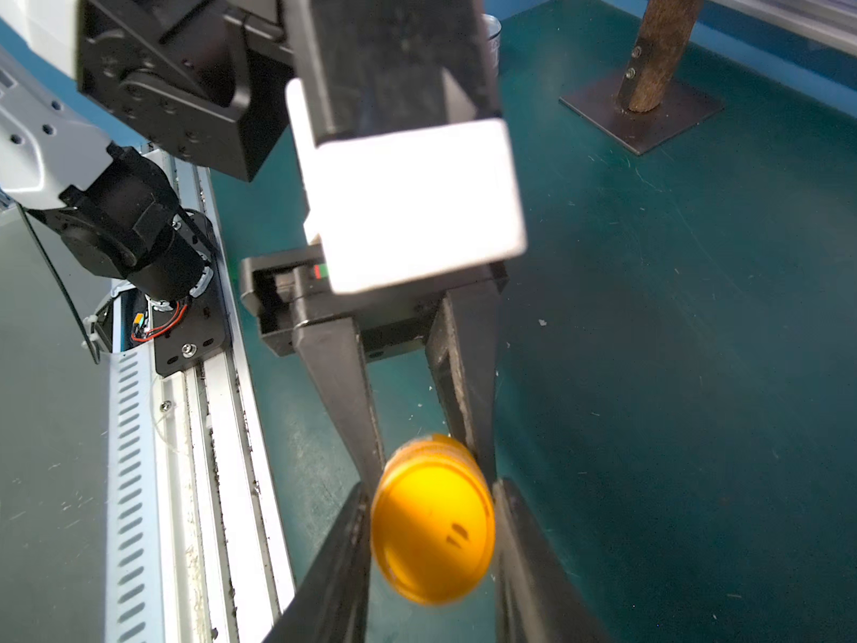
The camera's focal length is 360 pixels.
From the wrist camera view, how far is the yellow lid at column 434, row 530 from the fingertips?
The yellow lid at column 434, row 530 lies roughly 0.8 centimetres from the fingertips.
